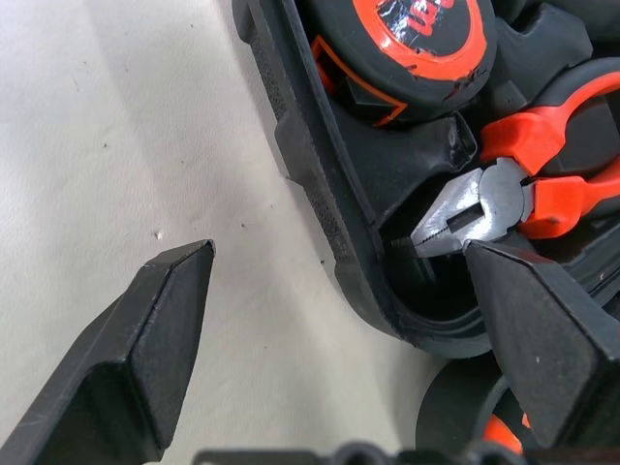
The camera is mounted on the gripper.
I'm wondering how far the pliers at (x=504, y=194) is from the point at (x=154, y=324). Report lengths in metres. Round it. Digits only.
0.11
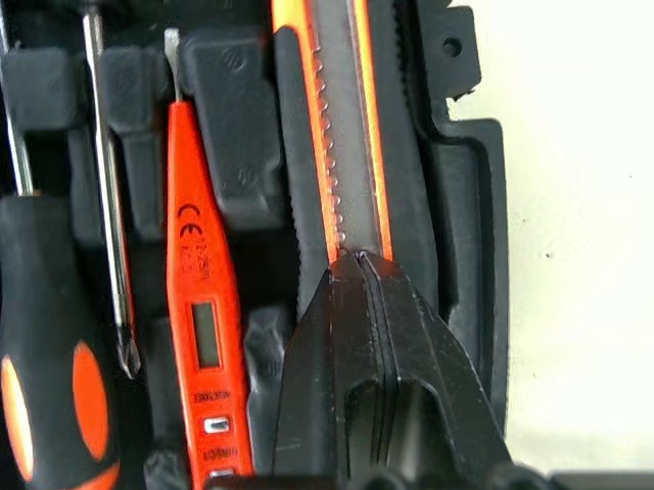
I'm wondering how far the black-orange utility knife at (x=343, y=133) is from the point at (x=442, y=315). Report lengths in metres. Round it. Digits only.
0.05
